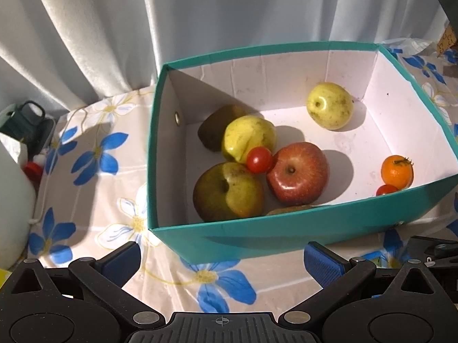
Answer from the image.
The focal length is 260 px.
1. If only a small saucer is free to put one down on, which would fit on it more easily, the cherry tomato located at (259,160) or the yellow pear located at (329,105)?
the cherry tomato
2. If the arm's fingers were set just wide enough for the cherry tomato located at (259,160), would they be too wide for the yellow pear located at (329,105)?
no
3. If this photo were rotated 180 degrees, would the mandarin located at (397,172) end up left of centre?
yes
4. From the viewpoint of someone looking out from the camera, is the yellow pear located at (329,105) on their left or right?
right
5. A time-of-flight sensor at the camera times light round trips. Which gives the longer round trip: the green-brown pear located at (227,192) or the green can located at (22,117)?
the green can
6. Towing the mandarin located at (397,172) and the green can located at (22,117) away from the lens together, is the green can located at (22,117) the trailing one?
no
